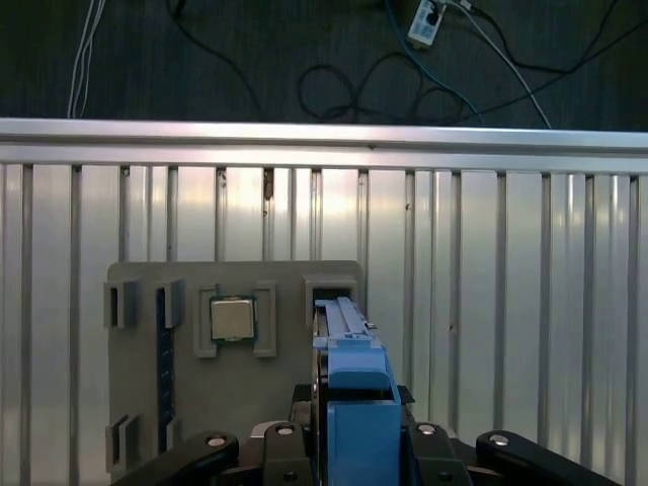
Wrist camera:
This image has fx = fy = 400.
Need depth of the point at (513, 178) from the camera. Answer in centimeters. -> 34.5 centimeters.
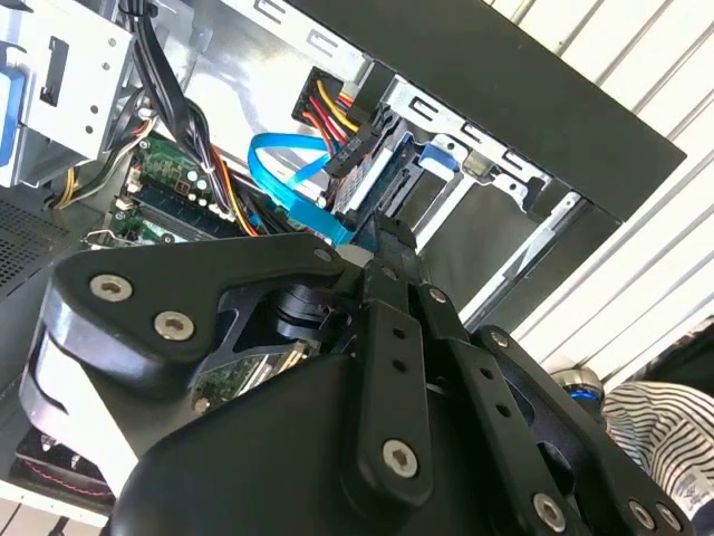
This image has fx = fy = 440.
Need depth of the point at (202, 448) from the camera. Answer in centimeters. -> 6.1 centimeters.
